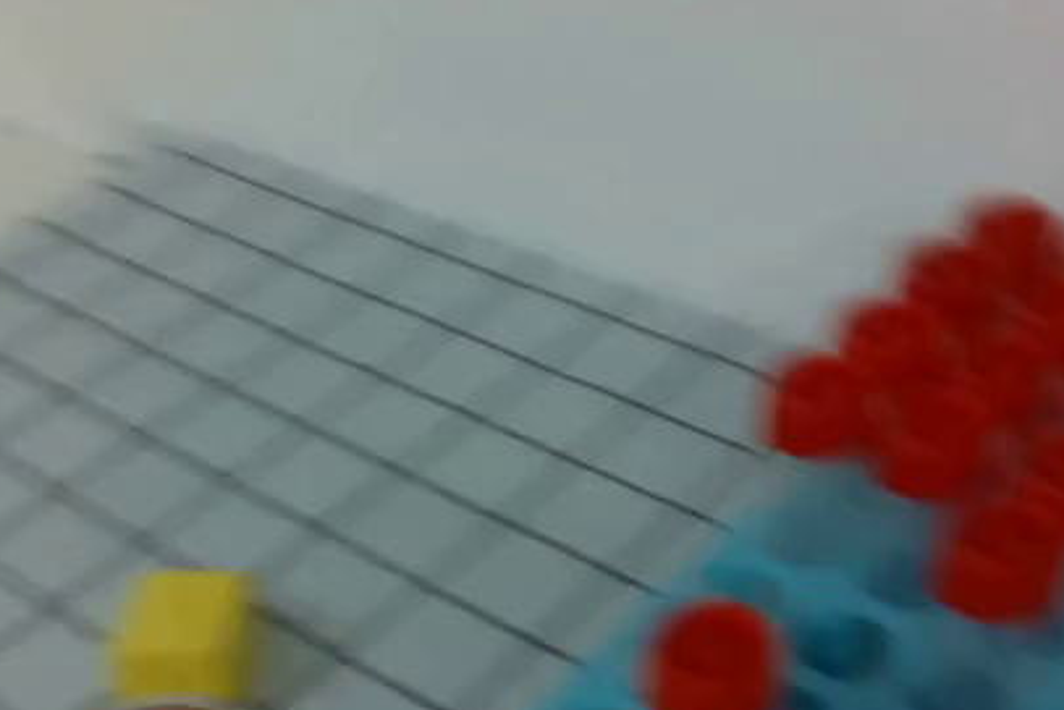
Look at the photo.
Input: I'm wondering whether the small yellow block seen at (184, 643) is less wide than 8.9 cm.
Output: Yes
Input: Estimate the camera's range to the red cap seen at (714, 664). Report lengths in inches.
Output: Roughly 13.9 in.
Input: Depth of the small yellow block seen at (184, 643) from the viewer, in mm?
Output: 471 mm or so.
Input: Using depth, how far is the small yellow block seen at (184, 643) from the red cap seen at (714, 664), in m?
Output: About 0.178 m apart.
